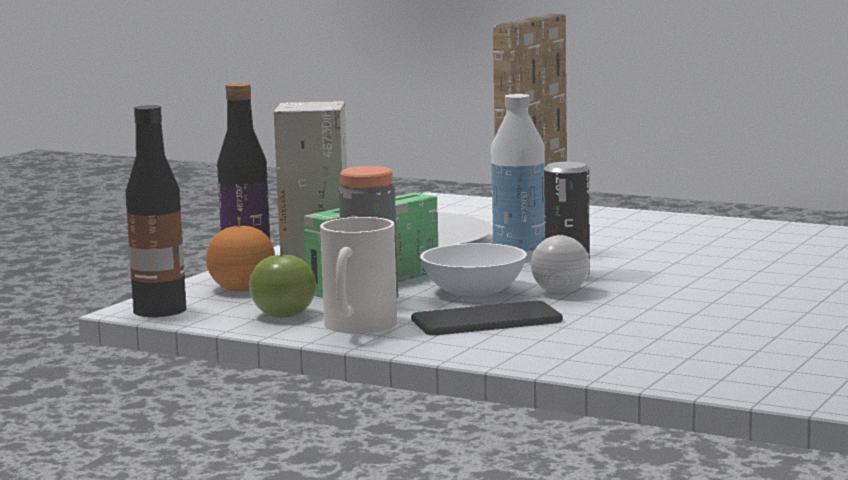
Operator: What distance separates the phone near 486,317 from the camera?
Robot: Somewhere near 1.84 metres.
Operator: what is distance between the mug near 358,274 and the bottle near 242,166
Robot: My estimate is 0.31 metres.
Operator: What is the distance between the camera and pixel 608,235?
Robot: Roughly 2.26 metres from the viewpoint.
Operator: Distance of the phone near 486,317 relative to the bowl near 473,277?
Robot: Around 0.09 metres.
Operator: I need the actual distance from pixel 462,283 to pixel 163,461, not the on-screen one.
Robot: I get 2.04 metres.
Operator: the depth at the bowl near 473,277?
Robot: 1.92 metres, roughly.
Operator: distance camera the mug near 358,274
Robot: I'd estimate 1.81 metres.
